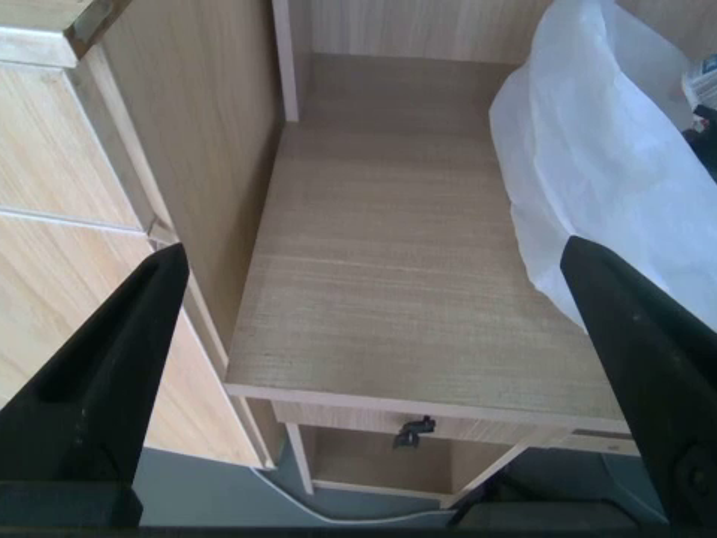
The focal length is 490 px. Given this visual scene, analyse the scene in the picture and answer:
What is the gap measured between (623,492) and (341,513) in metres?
0.566

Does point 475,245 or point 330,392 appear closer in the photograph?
point 330,392

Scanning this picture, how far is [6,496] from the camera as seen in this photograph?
0.204ft

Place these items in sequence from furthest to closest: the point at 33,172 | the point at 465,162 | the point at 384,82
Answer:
the point at 384,82 > the point at 465,162 > the point at 33,172

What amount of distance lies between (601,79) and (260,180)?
0.338 meters

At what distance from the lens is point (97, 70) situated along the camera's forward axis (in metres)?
0.248

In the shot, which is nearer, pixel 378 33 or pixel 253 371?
pixel 253 371

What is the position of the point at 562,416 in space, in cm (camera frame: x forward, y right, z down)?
(39.3, 15.6, 11.4)

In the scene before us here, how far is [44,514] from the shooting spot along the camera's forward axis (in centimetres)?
6.1

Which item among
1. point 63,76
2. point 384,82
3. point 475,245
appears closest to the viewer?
point 63,76

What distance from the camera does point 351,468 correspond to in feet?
2.988

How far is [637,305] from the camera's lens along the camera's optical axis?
0.104m

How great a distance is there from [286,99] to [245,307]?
249 millimetres

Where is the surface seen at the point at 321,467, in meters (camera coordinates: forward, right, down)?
(0.905, -0.069, 0.364)

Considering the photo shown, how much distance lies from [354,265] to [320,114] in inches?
8.55

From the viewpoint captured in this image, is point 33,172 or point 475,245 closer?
point 33,172

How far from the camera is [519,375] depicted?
0.409m

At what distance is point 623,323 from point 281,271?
36.8 cm

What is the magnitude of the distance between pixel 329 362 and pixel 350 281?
0.264 feet

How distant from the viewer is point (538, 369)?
412 millimetres

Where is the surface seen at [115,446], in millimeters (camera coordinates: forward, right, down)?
(85, -43, 32)

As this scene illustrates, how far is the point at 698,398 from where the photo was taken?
0.276 ft

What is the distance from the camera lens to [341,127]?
56.8 cm
